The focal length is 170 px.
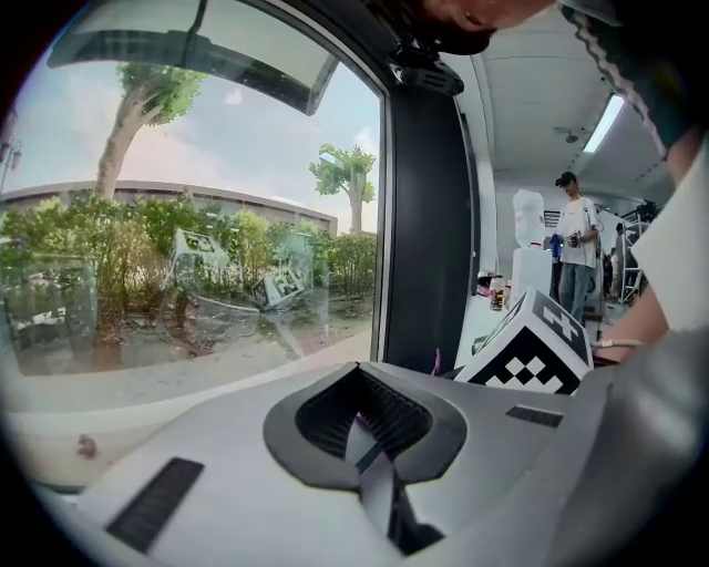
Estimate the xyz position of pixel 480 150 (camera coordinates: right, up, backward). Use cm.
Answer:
(190.6, 203.5, -178.9)

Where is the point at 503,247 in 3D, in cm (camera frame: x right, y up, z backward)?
(206.2, 49.4, -185.7)

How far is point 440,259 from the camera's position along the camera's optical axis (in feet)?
0.754

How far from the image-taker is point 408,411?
62 mm

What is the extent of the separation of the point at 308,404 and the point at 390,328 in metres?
0.234

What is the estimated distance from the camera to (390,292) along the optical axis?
27.0cm

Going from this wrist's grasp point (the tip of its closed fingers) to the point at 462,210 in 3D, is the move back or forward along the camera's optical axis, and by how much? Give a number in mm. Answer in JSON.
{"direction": "forward", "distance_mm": 94}

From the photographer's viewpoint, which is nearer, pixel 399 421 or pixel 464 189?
pixel 399 421

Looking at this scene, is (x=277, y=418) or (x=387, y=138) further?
(x=387, y=138)

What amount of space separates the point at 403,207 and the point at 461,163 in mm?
114

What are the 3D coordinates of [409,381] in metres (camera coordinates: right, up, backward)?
(0.028, -0.051, -0.076)

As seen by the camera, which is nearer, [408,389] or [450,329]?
[408,389]

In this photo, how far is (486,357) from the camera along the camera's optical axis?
0.082 meters

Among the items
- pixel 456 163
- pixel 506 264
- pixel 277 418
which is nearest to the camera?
pixel 277 418

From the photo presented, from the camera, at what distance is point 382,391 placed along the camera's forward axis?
77mm

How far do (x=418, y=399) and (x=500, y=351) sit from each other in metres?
0.062

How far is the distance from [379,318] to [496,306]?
109.8cm

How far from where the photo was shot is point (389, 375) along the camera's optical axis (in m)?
0.084

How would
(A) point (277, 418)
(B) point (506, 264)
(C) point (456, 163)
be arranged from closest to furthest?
(A) point (277, 418)
(C) point (456, 163)
(B) point (506, 264)

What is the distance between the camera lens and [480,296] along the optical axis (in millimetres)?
1425

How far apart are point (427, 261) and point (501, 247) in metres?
2.572

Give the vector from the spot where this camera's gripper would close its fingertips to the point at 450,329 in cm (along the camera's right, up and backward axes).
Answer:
(13.4, -1.7, -11.7)

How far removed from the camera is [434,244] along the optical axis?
23.2 cm

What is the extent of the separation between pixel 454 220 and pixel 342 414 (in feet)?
0.848

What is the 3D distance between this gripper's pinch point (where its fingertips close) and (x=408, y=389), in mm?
44

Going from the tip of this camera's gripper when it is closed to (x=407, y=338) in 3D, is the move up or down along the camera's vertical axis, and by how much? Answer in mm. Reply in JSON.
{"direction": "down", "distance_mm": 40}

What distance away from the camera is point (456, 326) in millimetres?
221
